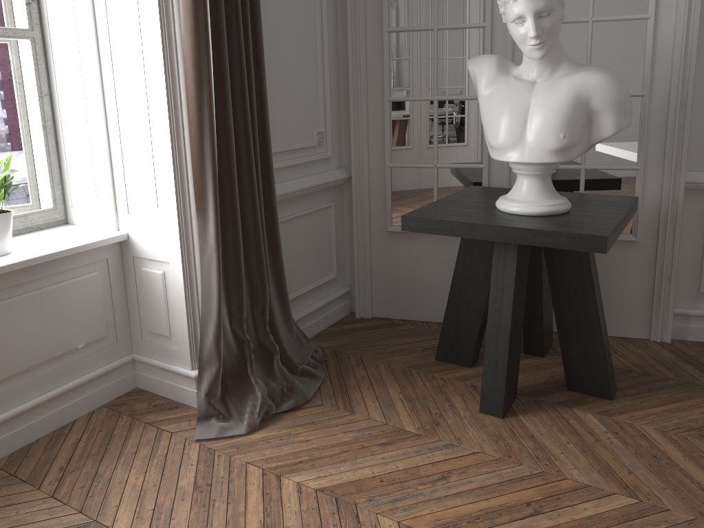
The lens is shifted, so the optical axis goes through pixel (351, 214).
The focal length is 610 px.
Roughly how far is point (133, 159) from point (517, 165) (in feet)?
4.86

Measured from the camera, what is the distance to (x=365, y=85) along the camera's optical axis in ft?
10.0

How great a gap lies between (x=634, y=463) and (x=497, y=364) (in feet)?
1.80

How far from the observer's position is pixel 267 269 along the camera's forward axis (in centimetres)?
249

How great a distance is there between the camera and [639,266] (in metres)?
2.89

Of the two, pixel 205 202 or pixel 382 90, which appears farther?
pixel 382 90

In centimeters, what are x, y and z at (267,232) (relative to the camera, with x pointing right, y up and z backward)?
(-36, -7, -259)

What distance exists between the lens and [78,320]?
7.77 feet

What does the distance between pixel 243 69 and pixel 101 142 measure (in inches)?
26.1

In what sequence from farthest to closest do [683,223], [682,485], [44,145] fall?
1. [683,223]
2. [44,145]
3. [682,485]

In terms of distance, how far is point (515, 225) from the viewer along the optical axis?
7.06 ft

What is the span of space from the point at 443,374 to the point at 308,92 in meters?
1.45

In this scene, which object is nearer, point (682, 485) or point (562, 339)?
point (682, 485)

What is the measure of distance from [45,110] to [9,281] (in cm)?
76

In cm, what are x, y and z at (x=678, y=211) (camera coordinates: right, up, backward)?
(149, 1, -277)

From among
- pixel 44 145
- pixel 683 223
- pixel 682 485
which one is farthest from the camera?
pixel 683 223

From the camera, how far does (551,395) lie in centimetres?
246

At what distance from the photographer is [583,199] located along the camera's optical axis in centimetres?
258

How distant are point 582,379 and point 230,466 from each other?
141cm

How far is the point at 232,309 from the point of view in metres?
2.40

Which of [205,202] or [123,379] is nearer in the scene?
[205,202]

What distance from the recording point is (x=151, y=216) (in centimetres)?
238

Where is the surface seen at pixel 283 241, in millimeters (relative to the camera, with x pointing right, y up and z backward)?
(-322, -127, -2862)
